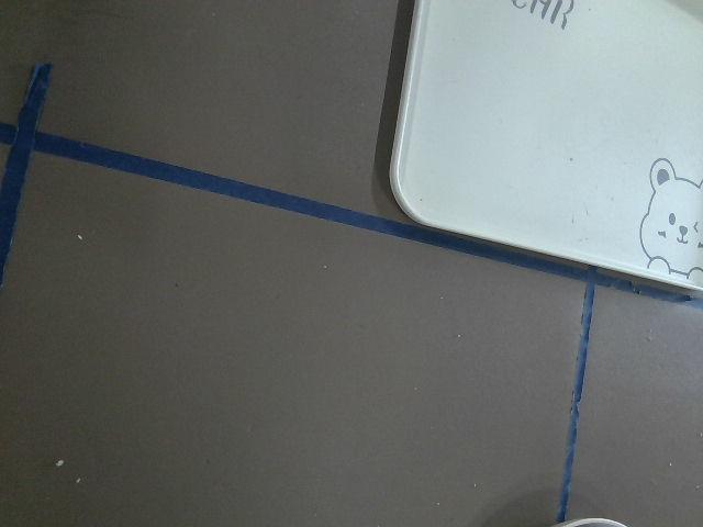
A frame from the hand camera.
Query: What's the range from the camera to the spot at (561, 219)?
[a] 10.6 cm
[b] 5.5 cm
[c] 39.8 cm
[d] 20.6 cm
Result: c
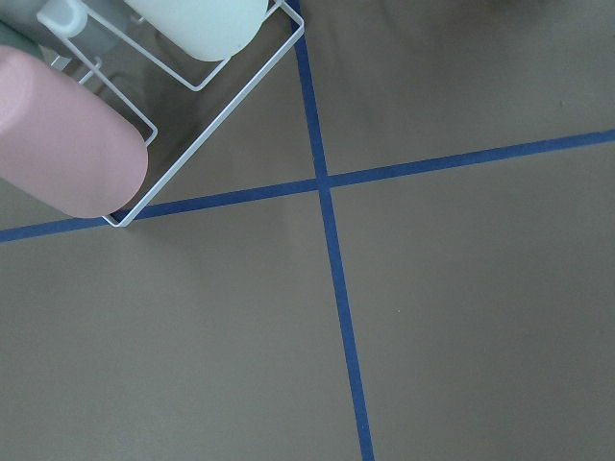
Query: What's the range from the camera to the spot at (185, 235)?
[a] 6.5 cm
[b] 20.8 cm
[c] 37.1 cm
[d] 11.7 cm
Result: c
